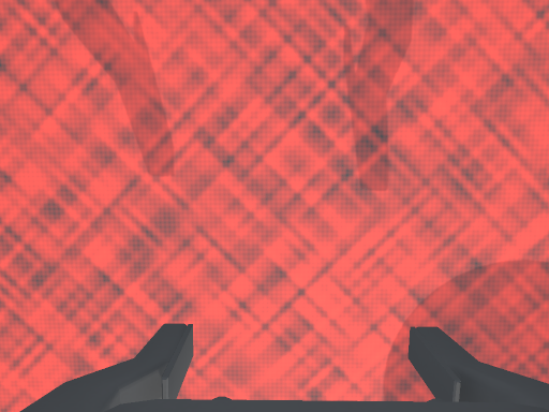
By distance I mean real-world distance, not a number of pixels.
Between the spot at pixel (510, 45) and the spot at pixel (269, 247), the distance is 11.1 cm.
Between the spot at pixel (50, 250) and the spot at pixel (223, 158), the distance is 7.5 cm.
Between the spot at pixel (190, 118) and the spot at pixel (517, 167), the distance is 11.9 cm.
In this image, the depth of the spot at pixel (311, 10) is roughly 12.5 cm.
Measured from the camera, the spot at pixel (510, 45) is 12.5 cm away.
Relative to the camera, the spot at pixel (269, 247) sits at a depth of 13.5 cm.
